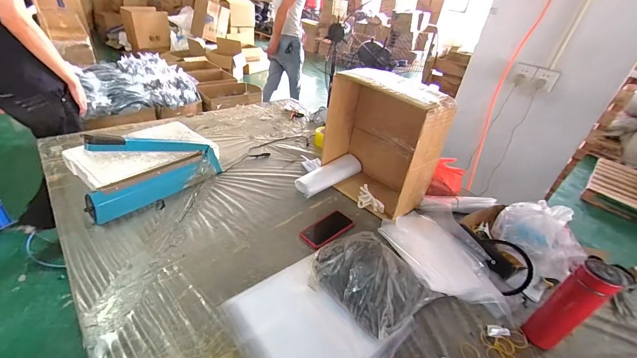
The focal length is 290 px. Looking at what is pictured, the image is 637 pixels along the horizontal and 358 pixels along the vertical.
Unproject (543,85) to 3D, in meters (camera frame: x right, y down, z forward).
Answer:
(1.026, -0.426, 1.319)

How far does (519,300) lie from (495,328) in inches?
5.46

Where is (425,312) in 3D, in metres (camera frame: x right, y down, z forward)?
(0.255, 0.318, 0.687)

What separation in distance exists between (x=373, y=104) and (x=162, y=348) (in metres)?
0.905

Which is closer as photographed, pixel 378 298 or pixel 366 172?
pixel 378 298

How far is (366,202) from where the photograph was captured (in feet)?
3.237

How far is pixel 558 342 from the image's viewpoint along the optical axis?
0.649 meters

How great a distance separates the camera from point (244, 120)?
1.451 m

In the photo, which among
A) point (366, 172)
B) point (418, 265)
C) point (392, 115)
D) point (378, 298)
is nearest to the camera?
point (378, 298)

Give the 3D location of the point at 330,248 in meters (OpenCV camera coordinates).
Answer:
(0.031, 0.183, 0.762)

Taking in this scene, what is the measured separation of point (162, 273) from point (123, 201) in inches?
10.64

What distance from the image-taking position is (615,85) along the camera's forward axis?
5.110ft

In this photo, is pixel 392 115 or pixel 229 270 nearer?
pixel 229 270

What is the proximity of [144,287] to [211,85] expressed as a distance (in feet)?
7.178

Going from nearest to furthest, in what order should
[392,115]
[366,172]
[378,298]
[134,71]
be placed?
[378,298], [392,115], [366,172], [134,71]

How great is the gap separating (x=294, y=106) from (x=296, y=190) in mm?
751

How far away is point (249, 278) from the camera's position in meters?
0.709

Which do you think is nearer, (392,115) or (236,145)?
(392,115)

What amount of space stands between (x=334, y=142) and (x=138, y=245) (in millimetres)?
687

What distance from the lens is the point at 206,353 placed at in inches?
22.08

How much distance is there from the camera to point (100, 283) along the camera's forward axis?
2.152 feet

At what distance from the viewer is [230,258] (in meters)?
0.750

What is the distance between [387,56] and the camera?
1.586 metres
